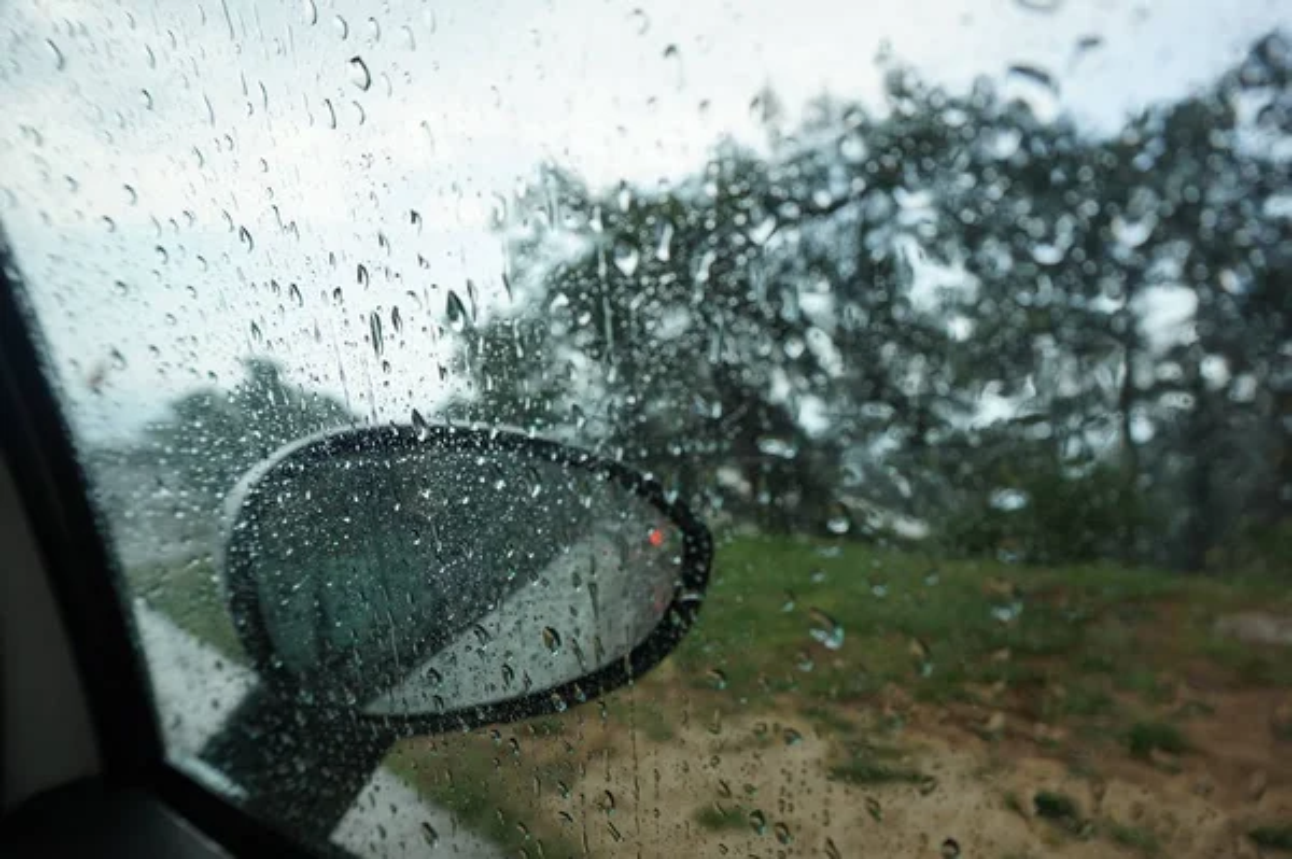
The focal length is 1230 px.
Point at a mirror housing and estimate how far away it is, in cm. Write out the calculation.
Location: (457, 575)
Opposite edges: (225, 571), (707, 580)
Apparent span = √((707 - 225)² + (580 - 571)²) = 482 px
Actual span ≈ 21.0 cm
Depth = focal length × actual span / apparent span = 1230 × 21.0 / 482 = 53.6 cm
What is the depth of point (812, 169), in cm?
37.4
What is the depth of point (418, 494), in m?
0.54
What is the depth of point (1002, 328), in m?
0.33
